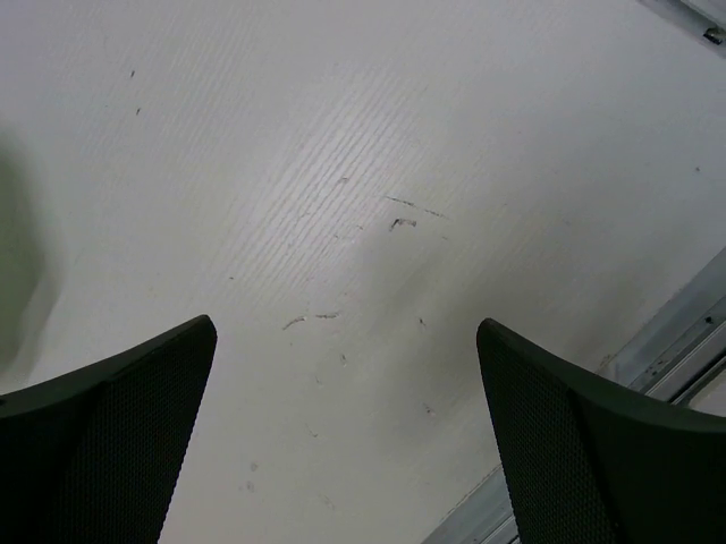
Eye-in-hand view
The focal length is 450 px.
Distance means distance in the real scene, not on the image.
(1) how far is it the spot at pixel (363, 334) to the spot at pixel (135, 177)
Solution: 6.7 inches
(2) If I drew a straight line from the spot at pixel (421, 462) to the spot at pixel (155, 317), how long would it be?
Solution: 7.3 inches
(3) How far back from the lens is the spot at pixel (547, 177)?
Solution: 8.4 inches
